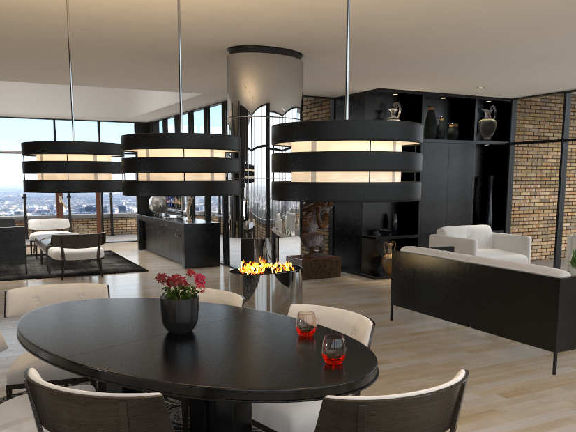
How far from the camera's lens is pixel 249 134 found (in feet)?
19.7

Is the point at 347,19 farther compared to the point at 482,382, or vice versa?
the point at 482,382

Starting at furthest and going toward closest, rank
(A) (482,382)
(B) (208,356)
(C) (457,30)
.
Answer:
(C) (457,30)
(A) (482,382)
(B) (208,356)

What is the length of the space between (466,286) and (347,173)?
377 centimetres

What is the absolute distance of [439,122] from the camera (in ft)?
31.7

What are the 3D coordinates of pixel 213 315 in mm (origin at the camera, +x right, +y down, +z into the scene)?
(-396, 529, 3216)

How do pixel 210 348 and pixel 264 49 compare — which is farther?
pixel 264 49

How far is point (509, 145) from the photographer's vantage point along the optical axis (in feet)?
33.1

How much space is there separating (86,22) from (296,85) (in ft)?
6.87

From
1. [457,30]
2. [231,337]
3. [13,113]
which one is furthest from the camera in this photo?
[13,113]

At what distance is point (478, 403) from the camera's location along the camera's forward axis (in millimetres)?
4043

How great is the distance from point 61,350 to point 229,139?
1.15m

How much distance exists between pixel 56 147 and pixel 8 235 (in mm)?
6802

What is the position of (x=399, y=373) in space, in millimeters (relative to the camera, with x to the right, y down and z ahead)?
(859, 1212, 4664)

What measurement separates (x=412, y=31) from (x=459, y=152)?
14.7 feet

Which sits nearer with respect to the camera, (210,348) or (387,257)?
(210,348)

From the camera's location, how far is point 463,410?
12.9ft

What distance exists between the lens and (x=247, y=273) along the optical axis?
6.24m

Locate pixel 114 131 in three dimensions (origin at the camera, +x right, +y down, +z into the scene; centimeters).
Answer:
(-391, -190, 1398)

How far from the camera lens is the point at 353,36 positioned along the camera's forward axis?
5634mm

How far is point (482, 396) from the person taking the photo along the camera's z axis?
418cm

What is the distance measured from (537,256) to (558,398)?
5.94m

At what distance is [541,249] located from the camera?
9614 mm
